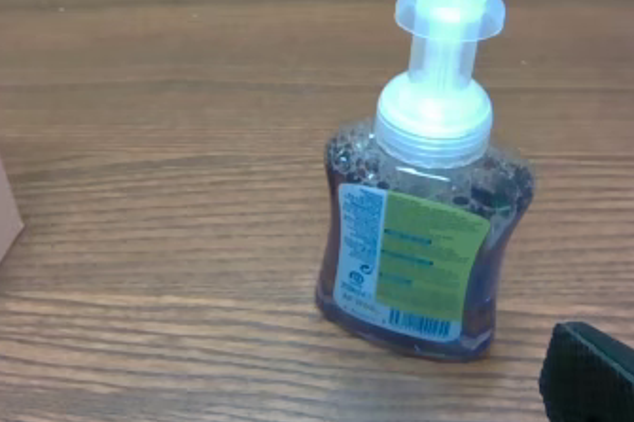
<question>Forward gap along the tool axis between gripper tips and the bottle located at (430, 192)?</question>
<answer>~5.0in</answer>
